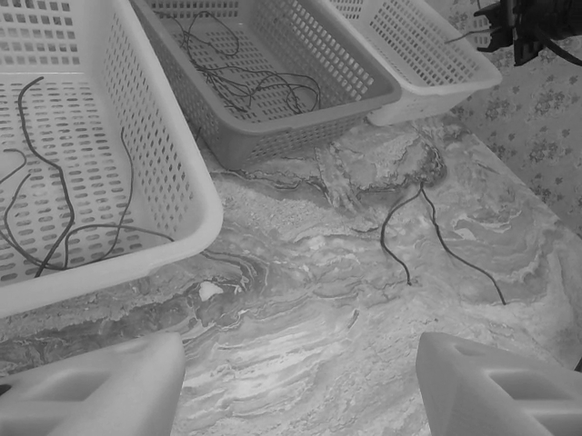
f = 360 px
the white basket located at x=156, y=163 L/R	left
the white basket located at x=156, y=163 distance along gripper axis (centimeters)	24
